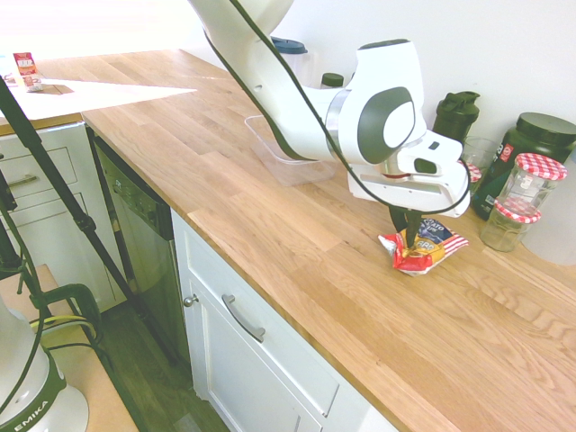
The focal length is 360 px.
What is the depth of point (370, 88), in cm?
40.8
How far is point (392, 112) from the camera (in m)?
0.402
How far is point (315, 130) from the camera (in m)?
0.441
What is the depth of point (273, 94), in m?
0.434
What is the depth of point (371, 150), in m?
0.411
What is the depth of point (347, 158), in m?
0.438
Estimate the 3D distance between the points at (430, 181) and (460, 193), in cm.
4.3
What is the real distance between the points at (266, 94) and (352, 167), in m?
0.227
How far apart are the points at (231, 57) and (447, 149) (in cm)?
31.0
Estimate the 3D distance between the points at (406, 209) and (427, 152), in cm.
12.4
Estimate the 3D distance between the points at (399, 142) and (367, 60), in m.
0.107
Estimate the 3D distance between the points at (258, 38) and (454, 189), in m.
0.327
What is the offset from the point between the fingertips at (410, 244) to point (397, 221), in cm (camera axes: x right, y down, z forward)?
-3.2, -4.1, -2.6
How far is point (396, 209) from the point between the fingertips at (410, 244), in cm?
8.5
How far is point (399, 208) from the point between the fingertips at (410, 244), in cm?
8.7
